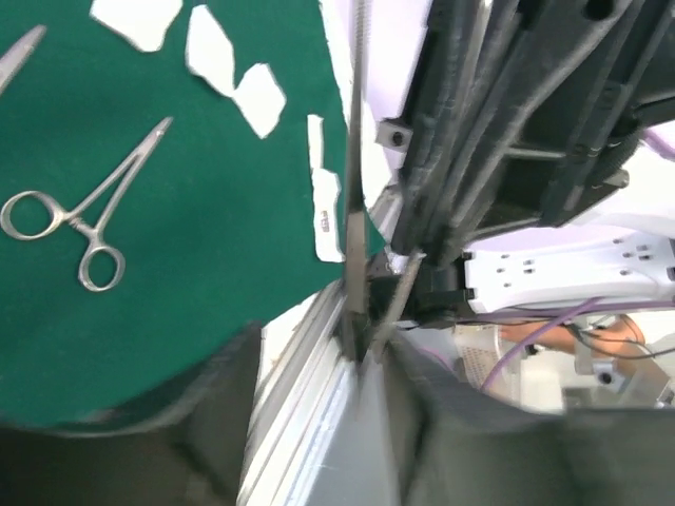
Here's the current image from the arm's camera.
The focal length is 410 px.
Point <481, 401> has a depth from the camera of 76 millimeters.
Of point <74, 378> and point <457, 329>, the one sitting further away is point <457, 329>.
The depth of point <446, 105> is 96 millimeters.
